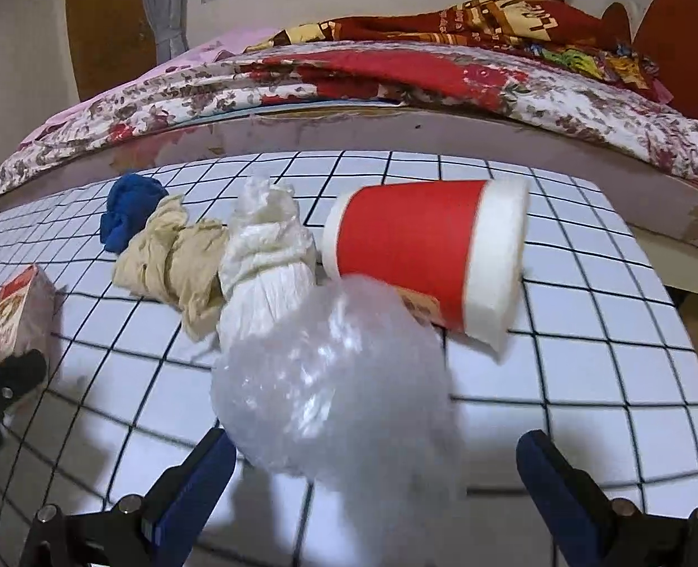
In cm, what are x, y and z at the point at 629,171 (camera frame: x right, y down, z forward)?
(34.6, -15.9, 31.0)

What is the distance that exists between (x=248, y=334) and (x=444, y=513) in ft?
0.33

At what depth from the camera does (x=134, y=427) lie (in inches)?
5.02

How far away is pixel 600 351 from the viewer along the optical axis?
0.14m

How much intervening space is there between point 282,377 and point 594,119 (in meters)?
0.43

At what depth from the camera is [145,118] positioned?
387 millimetres

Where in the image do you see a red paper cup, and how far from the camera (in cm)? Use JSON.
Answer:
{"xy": [421, 248], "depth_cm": 12.5}

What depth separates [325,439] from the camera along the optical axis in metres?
0.08

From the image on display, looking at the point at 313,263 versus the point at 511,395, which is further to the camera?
the point at 313,263

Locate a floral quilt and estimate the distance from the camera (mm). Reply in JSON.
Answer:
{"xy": [566, 97], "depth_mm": 306}

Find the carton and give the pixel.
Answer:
(18, 310)

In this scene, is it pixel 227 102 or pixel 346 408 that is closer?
pixel 346 408

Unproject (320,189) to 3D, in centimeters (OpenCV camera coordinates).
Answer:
(-2.3, -7.6, 26.7)

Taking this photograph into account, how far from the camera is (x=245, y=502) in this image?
0.10 m

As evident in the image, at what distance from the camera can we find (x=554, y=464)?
0.235 feet

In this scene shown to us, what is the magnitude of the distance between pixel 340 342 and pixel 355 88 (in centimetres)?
35.4

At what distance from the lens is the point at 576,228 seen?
216 mm

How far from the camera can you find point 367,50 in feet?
1.32

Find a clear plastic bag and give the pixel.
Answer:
(332, 383)

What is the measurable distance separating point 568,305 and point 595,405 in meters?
0.06

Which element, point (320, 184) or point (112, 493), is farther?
point (320, 184)
